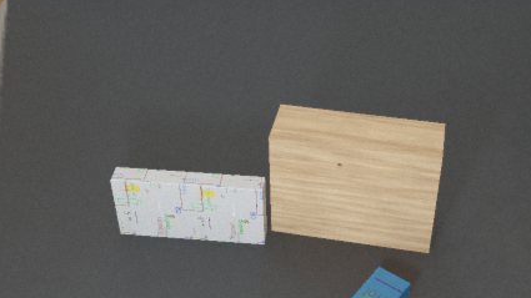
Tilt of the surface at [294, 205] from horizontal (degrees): 90
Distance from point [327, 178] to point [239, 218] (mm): 108
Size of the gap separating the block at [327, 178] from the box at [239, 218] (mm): 5
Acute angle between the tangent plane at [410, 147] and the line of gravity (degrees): 89
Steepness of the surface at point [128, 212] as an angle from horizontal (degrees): 90
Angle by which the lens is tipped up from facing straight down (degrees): 50
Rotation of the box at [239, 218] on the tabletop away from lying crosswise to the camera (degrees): 8
